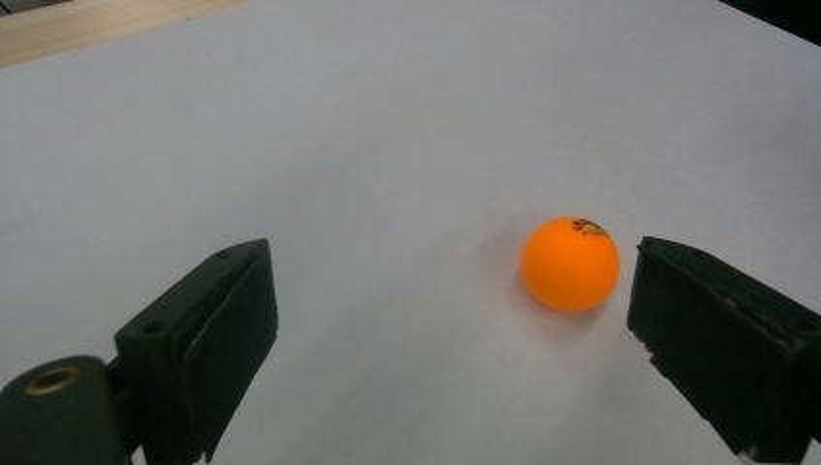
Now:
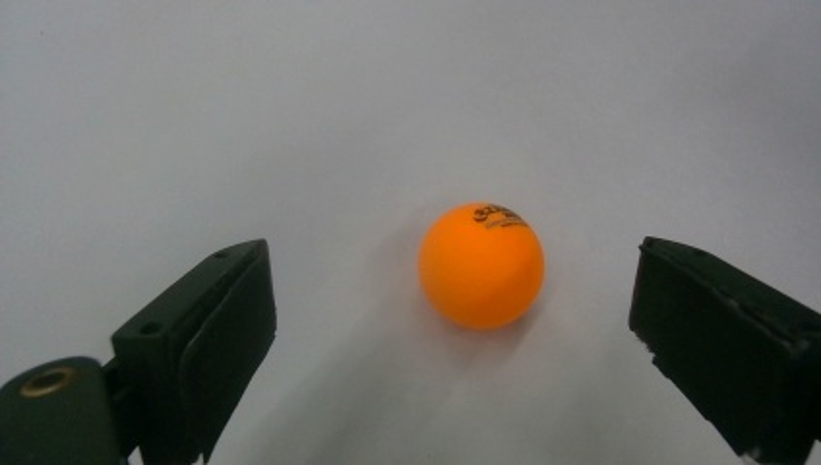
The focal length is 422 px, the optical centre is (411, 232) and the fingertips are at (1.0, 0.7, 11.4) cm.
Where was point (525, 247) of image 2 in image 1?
[606, 251]
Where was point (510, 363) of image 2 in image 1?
[582, 343]
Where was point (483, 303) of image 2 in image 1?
[573, 290]
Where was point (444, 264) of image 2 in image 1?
[543, 260]
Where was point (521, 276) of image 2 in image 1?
[603, 272]
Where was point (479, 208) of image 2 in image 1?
[574, 220]
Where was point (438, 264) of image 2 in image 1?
[538, 260]
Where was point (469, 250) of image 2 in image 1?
[565, 250]
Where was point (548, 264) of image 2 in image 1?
[623, 265]
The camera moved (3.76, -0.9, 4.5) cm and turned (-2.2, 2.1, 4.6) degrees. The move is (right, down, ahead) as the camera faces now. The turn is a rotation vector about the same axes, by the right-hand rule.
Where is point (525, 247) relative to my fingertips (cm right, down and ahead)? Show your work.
Same point in image 1: (606, 251)
Lens distortion: small
Without the rotation = (606, 251) rotated by (2.2, -2.1, -4.6) degrees = (588, 220)
Disparity in x = 588 − 525 = 63 px
Pixels from centre = 588 − 411 = 177 px
Depth = (focal length × move right − pixels from centre × move ahead) ÷ disparity = (422 × 3.76 − 177 × 4.5) ÷ 63 = (1586.72 − 796.5) ÷ 63 = 790.22 ÷ 63 = 12.5 cm
Right of the camera = (x − centre x) × depth ÷ focal length = (525 − 411) × 12.5 ÷ 422 = 3.4 cm
Down from the camera = (y − centre y) × depth ÷ focal length = (247 − 232) × 12.5 ÷ 422 = 0.4 cm
From the fingertips = (right, down, depth) − fingertips = (3.4, 0.4, 12.5) − (1.0, 0.7, 11.4) = (2.4, -0.3, 1.1) cm
Would the fingertips close on that exact spot? maybe
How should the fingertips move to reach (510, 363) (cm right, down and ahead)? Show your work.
Same point in image 1: (582, 343)
Lens distortion: small
Without the rotation = (582, 343) rotated by (2.2, -2.1, -4.6) degrees = (570, 311)
Disparity in x = 570 − 510 = 60 px
Pixels from centre = 570 − 411 = 159 px
Depth = (focal length × move right − pixels from centre × move ahead) ÷ disparity = (422 × 3.76 − 159 × 4.5) ÷ 60 = (1586.72 − 715.5) ÷ 60 = 871.22 ÷ 60 = 14.5 cm
Right of the camera = (x − centre x) × depth ÷ focal length = (510 − 411) × 14.5 ÷ 422 = 3.4 cm
Down from the camera = (y − centre y) × depth ÷ focal length = (363 − 232) × 14.5 ÷ 422 = 4.5 cm
From the fingertips = (right, down, depth) − fingertips = (3.4, 4.5, 14.5) − (1.0, 0.7, 11.4) = (2.4, 3.8, 3.1) cm
Would the fingertips close on that exact spot? no
